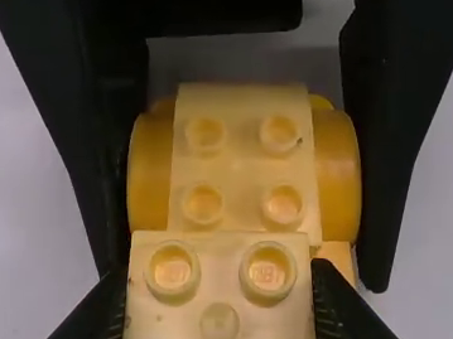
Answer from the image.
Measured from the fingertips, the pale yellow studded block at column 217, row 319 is 16 millimeters away.
